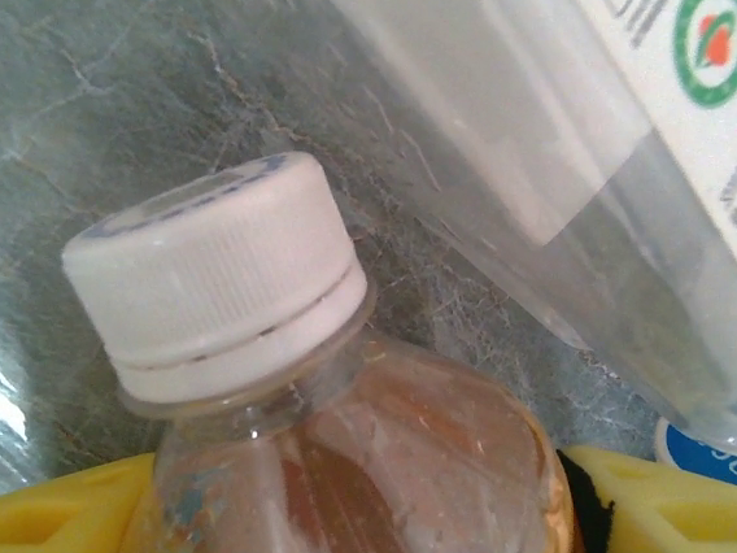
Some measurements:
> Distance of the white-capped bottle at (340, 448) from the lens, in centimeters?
About 6.4 centimeters.
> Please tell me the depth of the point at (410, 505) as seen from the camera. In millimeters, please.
Roughly 61 millimeters from the viewpoint.
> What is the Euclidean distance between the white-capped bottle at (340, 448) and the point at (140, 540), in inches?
Around 1.2 inches.
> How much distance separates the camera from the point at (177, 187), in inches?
About 3.4 inches.
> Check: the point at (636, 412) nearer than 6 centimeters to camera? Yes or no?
No.
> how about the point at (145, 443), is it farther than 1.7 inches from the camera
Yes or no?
Yes.
